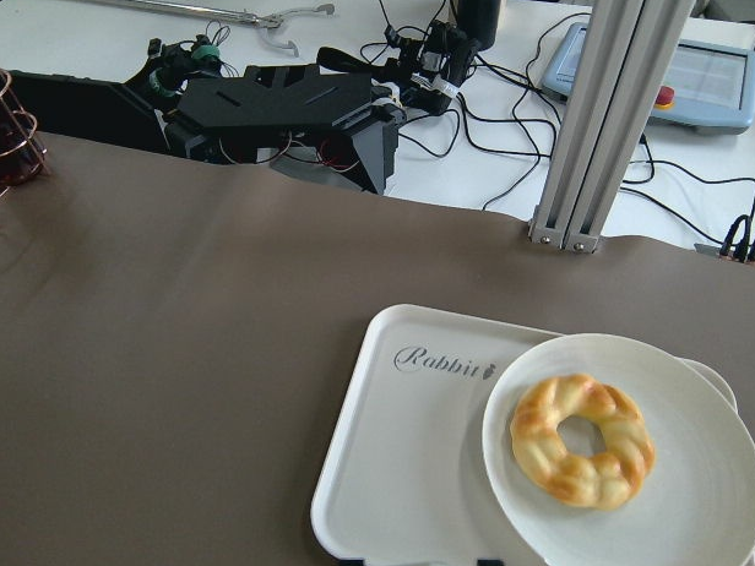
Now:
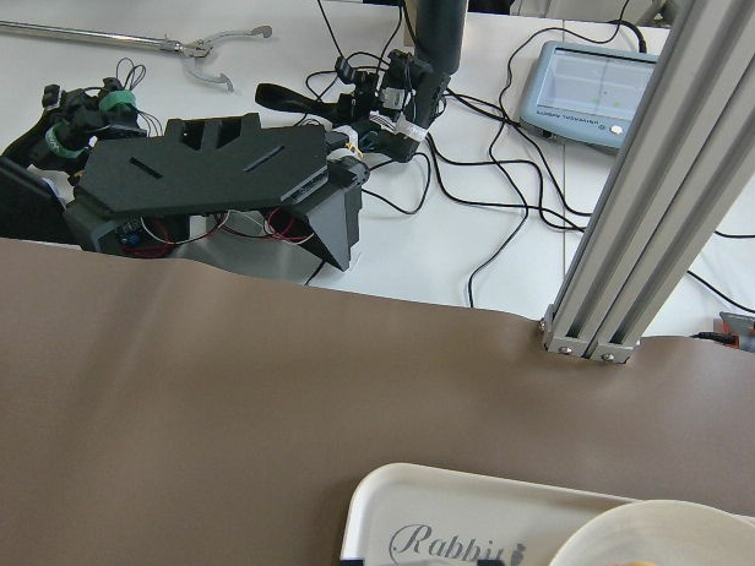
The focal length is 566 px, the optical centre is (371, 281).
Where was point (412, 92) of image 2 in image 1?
[448, 56]
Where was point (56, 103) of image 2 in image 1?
[158, 53]
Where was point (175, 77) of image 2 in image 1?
[251, 44]
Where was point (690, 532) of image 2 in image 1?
[621, 359]
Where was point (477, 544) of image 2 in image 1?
[459, 362]
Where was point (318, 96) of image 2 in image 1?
[369, 61]
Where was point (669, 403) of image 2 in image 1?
[624, 283]
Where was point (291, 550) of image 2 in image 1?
[322, 356]
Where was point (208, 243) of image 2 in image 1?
[272, 165]
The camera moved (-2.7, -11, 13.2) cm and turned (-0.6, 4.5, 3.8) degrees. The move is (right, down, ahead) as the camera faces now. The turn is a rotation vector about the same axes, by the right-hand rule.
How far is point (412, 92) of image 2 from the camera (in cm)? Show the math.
Match in image 1: (448, 56)
Lens distortion: small
With the camera's turn undone = (448, 56) rotated by (0.6, -4.5, -3.8) degrees = (388, 47)
Shift in y = 47 − 92 = -45 px
Pixels from centre = 47 − 281 = -234 px
Depth = (focal length × move down − pixels from centre × move ahead) / shift = (566 × (-11) − (-234) × 13.2) / (-45) = (-6226 − (-3088.8)) / (-45) = -3137.2 / (-45) = 69.7 cm
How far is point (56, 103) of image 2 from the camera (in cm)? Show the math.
Match in image 1: (158, 53)
Lens distortion: small
With the camera's turn undone = (158, 53) rotated by (0.6, -4.5, -3.8) degrees = (89, 55)
Shift in y = 55 − 103 = -48 px
Pixels from centre = 55 − 281 = -226 px
Depth = (focal length × move down − pixels from centre × move ahead) / shift = (566 × (-11) − (-226) × 13.2) / (-48) = (-6226 − (-2983.2)) / (-48) = -3242.8 / (-48) = 67.6 cm
